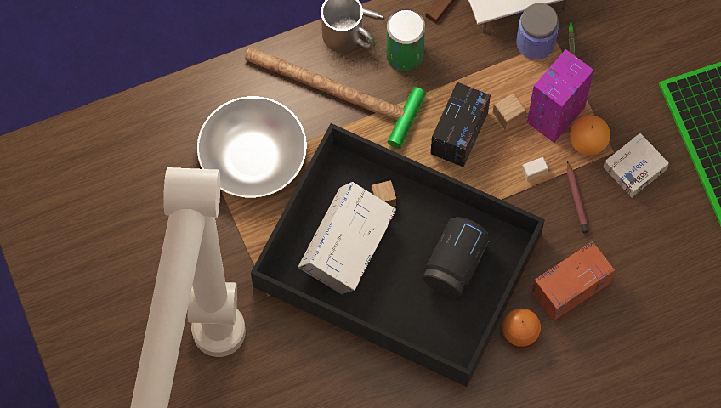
(1) the camera and the jar at (456, 257) less than 2 m apart?
(A) No
(B) Yes
Solution: A
(2) Report the depth value at the box at (460, 124).
(A) 3.52 m
(B) 5.38 m
Solution: A
(3) Guess how far the marker at (577, 199) is from the lens.
(A) 3.54 m
(B) 1.97 m
(C) 11.48 m
(D) 6.38 m
Solution: A
(4) Of the spot at pixel (452, 47) and the spot at pixel (6, 318), which sits deeper in the scene?
(A) the spot at pixel (6, 318)
(B) the spot at pixel (452, 47)
Solution: A
(5) I need the actual distance from the spot at pixel (428, 319) to the box at (460, 124), not the on-screen one.
(A) 0.34 m
(B) 0.59 m
Solution: A
(6) Along the viewing direction, how far away is the spot at pixel (559, 263)?
(A) 1.77 m
(B) 3.44 m
(C) 0.91 m
(D) 6.71 m
Solution: B
(7) Distance of the spot at pixel (211, 154) from camera < 2 m?
(A) No
(B) Yes
Solution: A
(8) Camera distance of the spot at pixel (428, 319)?
(A) 7.79 m
(B) 3.48 m
(C) 5.20 m
Solution: B
